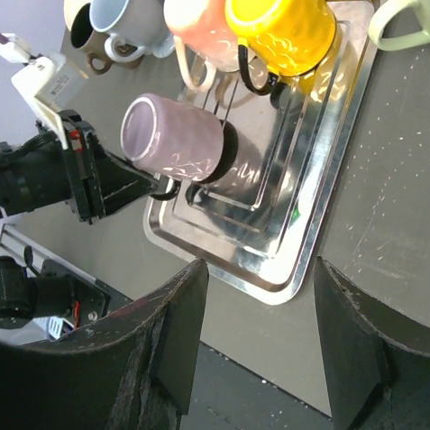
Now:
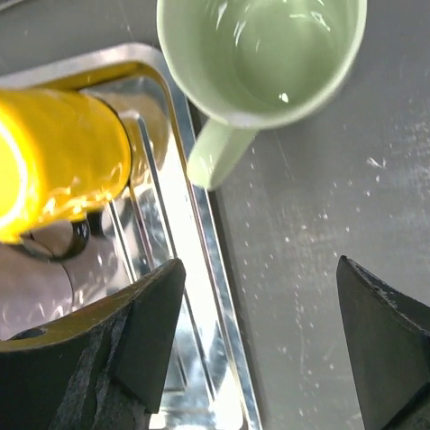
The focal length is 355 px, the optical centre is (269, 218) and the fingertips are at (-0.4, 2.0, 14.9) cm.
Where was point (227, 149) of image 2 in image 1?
[402, 14]
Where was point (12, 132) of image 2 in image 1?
out of view
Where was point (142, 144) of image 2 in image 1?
[340, 45]
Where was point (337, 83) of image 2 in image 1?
out of view
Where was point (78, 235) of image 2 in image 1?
[269, 83]
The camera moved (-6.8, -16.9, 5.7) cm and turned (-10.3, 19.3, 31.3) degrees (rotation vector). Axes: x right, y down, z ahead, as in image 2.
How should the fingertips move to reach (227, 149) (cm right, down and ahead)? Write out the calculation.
Same point in image 1: (402, 14)
Lens distortion: small
With the camera's turn undone = (402, 14) rotated by (10.3, -19.3, -31.3) degrees = (135, -89)
Parallax in y = -89 − 149 = -238 px
Pixels from centre = -89 − 218 = -307 px
Depth = (focal length × move down − pixels from centre × move ahead) ÷ parallax = (355 × (-16.9) − (-307) × 5.7) ÷ (-238) = (-5999.5 − (-1749.9)) ÷ (-238) = -4249.6 ÷ (-238) = 17.9 cm
Right of the camera = (x − centre x) × depth ÷ focal length = (227 − 269) × 17.9 ÷ 355 = -2.1 cm
Down from the camera = (y − centre y) × depth ÷ focal length = (149 − 218) × 17.9 ÷ 355 = -3.5 cm
From the fingertips = (right, down, depth) − fingertips = (-2.1, -3.5, 17.9) − (-0.4, 2.0, 14.9) = (-1.7, -5.5, 3.0) cm
Would closing now pinch that exact spot? no
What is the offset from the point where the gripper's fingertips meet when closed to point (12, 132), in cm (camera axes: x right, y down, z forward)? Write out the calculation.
Same point in image 1: out of view, so can't triangulate
Depth by eye ≈ 18.1 cm
Right of the camera ≈ -13.3 cm
Down from the camera ≈ -4.4 cm
From the fingertips = (right, down, depth) − fingertips = (-13.3, -4.4, 18.1) − (-0.4, 2.0, 14.9) = (-12.9, -6.4, 3.2) cm
Would closing now pinch that exact spot? no
